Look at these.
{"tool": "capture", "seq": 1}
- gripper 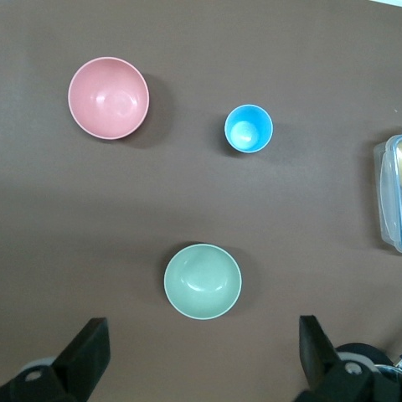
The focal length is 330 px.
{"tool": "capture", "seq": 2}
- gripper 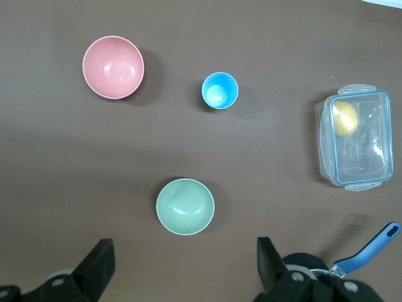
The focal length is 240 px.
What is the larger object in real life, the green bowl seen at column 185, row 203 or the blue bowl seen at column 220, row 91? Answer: the green bowl
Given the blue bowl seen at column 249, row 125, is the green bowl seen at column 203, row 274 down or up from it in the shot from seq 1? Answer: down
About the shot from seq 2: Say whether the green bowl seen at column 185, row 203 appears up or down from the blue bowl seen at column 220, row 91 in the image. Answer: down
